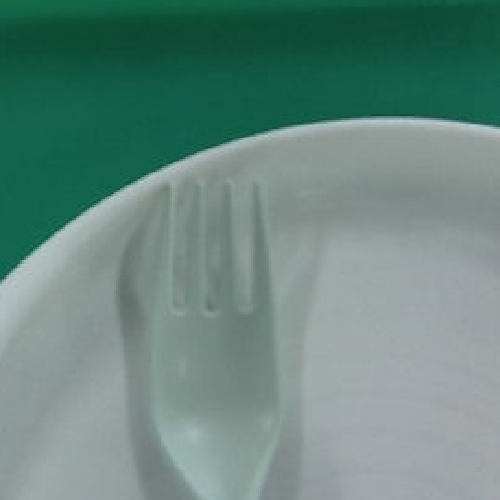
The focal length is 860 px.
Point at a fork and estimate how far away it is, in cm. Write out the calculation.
Position in the image: (214, 395)
Endpoints: (150, 413), (281, 413)
Size in pixels = 281 - 150 = 131 px
True size ≈ 2.4 cm
Distance = focal length * true size / size in pixels = 860 * 2.4 / 131 = 15.8 cm
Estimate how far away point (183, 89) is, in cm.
16.9
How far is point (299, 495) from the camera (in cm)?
15.7
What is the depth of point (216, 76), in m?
0.169
